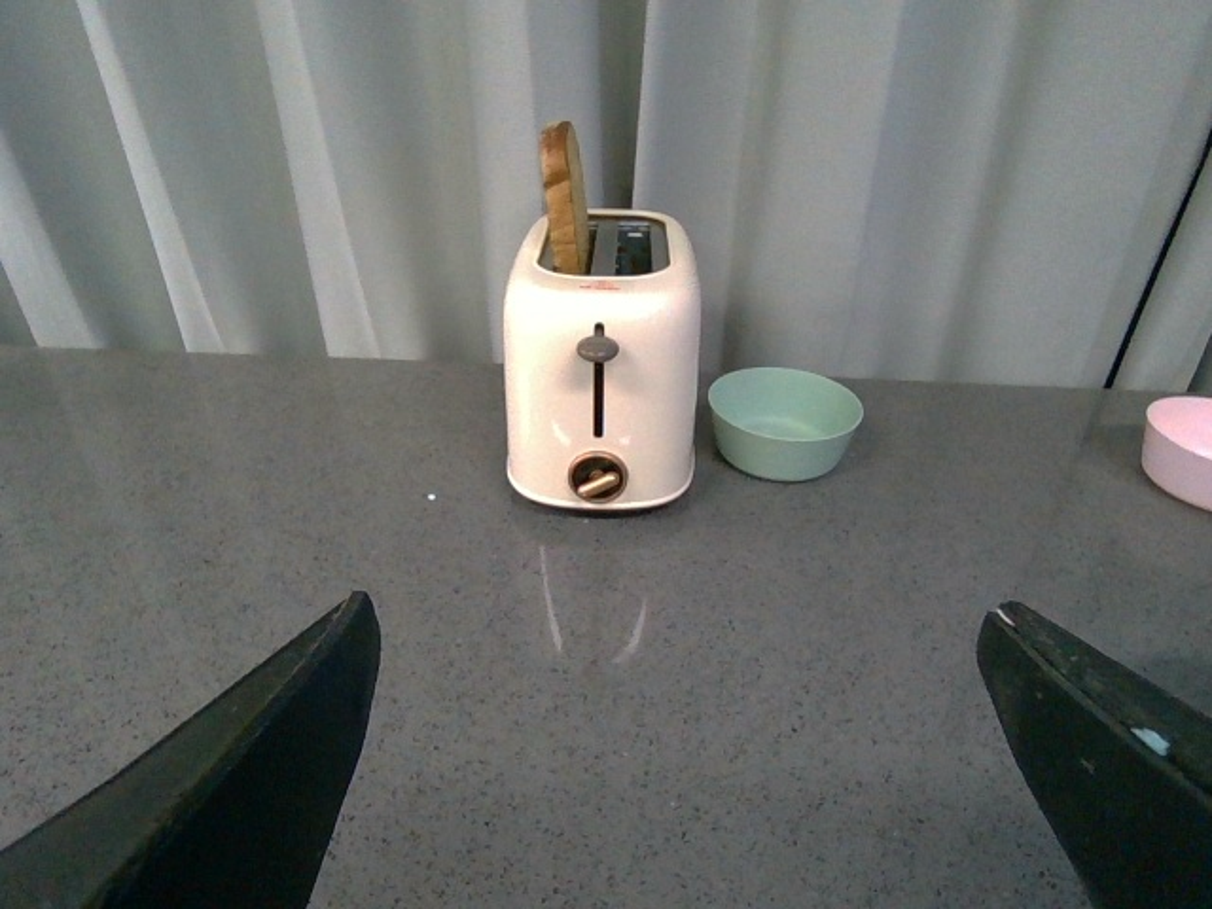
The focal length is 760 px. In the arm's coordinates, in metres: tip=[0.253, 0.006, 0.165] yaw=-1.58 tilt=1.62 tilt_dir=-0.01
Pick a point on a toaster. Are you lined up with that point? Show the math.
Toaster: pixel (599, 341)
Going straight down, the gripper lands: below the image
Gap right in the image ≈ -0.010 m
Gap up in the image ≈ 0.342 m
Image right, in the arm's axes = (cos(yaw), sin(yaw)) = (cos(-1.58), sin(-1.58)) = (-0.009, -1.000)
Image up, in the arm's axes = (-sin(yaw), cos(yaw)) = (1.000, -0.009)
Move = gap right × image right + gap up × image up = -0.010 × (-0.009, -1.000) + 0.342 × (1.000, -0.009) = (0.342, 0.007) m
New position = tip + move = (0.253, 0.006) + (0.342, 0.007) = (0.595, 0.013) m
Distance to move = √(0.342² + 0.007²) = 0.342 m
Lined up (within 0.02 m)? 0.342 ≥ 0.02, so no
